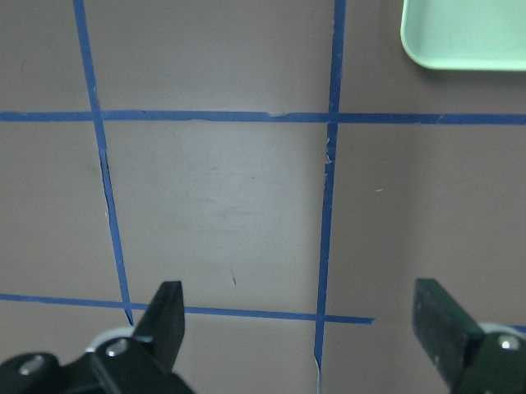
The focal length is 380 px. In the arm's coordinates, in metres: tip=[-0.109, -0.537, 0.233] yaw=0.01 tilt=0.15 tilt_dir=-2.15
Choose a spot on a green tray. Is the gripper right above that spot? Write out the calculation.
Green tray: at (448, 34)
Spot straight below the gripper: (306, 156)
Gap right in the picture ≈ 0.121 m
Gap up in the picture ≈ 0.111 m
Picture right, in the arm's axes = (cos(yaw), sin(yaw)) = (cos(0.01), sin(0.01)) = (1.000, 0.010)
Picture up, in the arm's axes = (-sin(yaw), cos(yaw)) = (-0.010, 1.000)
Move = gap right × picture right + gap up × picture up = 0.121 × (1.000, 0.010) + 0.111 × (-0.010, 1.000) = (0.120, 0.112) m
New position = tip + move = (-0.109, -0.537) + (0.120, 0.112) = (0.011, -0.425) m
Distance to move = √(0.120² + 0.112²) = 0.164 m
Lined up (within 0.02 m)? 0.164 ≥ 0.02, so no
